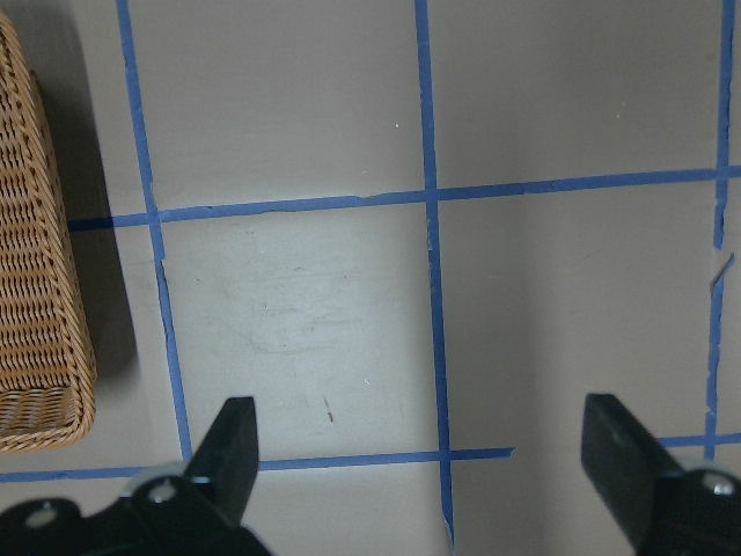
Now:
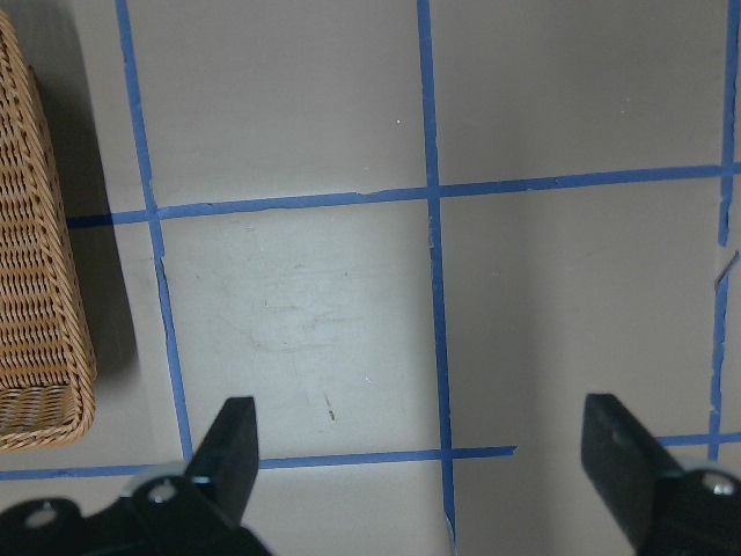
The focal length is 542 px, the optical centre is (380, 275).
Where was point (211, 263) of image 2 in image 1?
[211, 266]
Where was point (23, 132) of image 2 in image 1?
[25, 136]
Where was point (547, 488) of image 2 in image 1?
[544, 489]
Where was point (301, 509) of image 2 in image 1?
[300, 510]
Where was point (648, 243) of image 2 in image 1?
[645, 246]
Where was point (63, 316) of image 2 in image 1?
[63, 318]
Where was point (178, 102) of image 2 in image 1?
[179, 106]
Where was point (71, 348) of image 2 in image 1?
[71, 349]
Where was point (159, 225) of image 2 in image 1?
[159, 228]
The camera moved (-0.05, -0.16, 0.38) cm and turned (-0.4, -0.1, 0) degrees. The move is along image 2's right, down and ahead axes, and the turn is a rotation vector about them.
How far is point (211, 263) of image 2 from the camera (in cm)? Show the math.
Same point in image 1: (211, 266)
Lens distortion: small
Corrected for the turn = (211, 266) rotated by (0.4, 0.1, 0) degrees = (212, 262)
Shift in x = 212 - 211 = 1 px, too small to triangulate
Estimated depth ≈ 47.4 cm
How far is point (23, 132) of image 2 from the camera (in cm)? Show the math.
Same point in image 1: (25, 136)
Lens distortion: small
Corrected for the turn = (25, 136) rotated by (0.4, 0.1, 0) degrees = (26, 132)
Shift in x = 26 - 23 = 3 px, too small to triangulate
Estimated depth ≈ 40.7 cm
